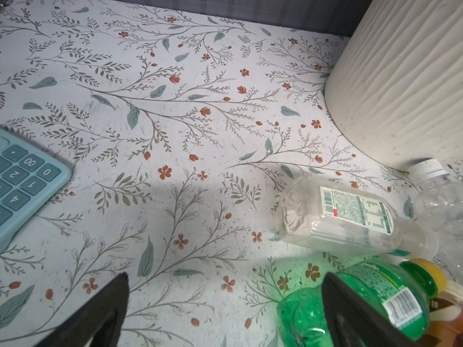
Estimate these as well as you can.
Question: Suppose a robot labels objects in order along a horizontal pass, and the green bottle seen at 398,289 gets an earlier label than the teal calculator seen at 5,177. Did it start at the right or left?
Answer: Right.

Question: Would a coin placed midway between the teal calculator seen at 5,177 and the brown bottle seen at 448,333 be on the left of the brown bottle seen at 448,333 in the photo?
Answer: Yes.

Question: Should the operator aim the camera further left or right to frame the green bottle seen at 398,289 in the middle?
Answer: Right.

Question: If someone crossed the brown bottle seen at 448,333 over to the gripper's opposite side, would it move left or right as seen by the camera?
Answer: Left.

